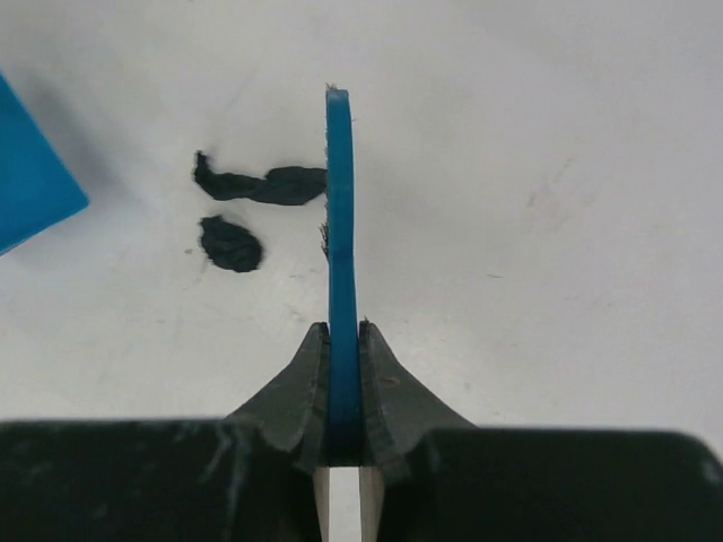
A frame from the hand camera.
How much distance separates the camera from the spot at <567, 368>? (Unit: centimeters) roughly 39.3 centimeters
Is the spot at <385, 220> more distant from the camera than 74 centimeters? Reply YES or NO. NO
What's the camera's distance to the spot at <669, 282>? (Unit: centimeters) roughly 39.3 centimeters
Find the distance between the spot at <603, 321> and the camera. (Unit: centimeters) roughly 39.3 centimeters
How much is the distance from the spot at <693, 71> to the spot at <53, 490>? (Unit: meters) roughly 0.489 meters
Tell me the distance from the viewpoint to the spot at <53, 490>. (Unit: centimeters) roughly 3.1 centimeters
